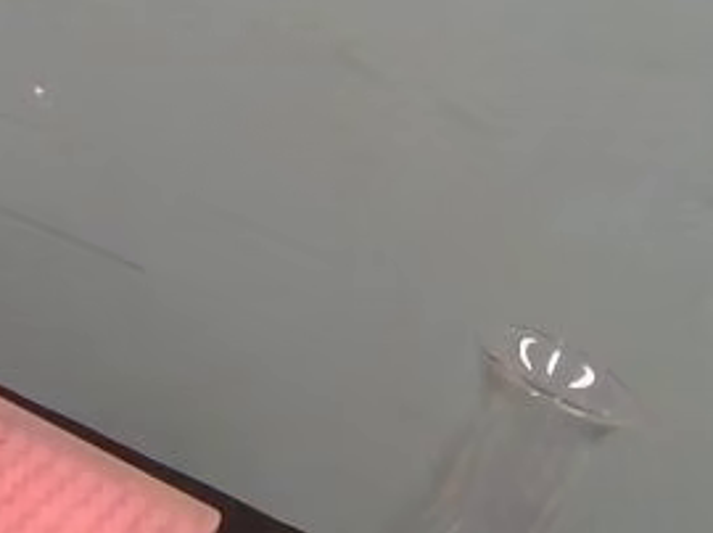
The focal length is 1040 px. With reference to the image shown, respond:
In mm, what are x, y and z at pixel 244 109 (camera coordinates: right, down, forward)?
(-72, -98, 660)

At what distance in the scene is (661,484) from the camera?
2.221 feet

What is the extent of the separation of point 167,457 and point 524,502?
501 millimetres

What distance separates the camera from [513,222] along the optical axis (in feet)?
2.14

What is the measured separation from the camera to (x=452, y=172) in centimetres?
65.0

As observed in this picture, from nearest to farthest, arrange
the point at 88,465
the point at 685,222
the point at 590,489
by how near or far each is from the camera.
the point at 88,465, the point at 685,222, the point at 590,489

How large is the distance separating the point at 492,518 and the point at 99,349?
0.50m

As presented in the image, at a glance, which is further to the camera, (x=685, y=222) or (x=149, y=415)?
(x=149, y=415)

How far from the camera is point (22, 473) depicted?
0.30 meters

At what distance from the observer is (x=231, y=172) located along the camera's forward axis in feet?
2.20

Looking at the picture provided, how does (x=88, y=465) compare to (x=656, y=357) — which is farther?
(x=656, y=357)

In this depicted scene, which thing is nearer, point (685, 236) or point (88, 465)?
point (88, 465)

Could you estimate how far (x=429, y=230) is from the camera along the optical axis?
661mm

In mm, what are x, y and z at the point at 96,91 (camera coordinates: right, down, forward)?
(-170, -115, 671)

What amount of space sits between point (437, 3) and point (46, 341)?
0.35 m

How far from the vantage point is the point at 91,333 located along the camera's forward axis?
716 mm

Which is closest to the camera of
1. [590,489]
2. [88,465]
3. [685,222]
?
[88,465]

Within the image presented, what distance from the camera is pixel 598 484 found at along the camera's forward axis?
2.243ft

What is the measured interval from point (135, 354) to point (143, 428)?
5.6 cm

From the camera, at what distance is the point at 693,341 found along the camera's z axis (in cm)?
65.3

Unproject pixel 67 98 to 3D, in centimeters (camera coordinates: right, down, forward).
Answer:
(-19.1, -11.1, 67.6)

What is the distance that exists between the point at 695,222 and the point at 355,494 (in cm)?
27.4

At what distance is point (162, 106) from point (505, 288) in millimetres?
244
